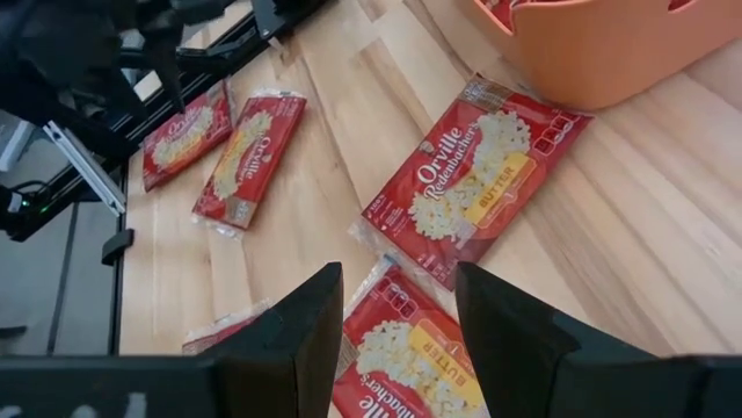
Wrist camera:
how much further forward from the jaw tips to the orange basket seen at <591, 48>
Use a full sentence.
Along the gripper's pointing direction, the orange basket seen at <591, 48> lies ahead of the fingertips by 13.1 cm.

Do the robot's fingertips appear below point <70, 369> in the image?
No.

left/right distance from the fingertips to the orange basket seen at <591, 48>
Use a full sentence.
The horizontal offset in the image from the tool tip to the orange basket seen at <591, 48> is 11.4 cm to the right.

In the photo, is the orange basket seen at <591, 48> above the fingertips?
Yes.

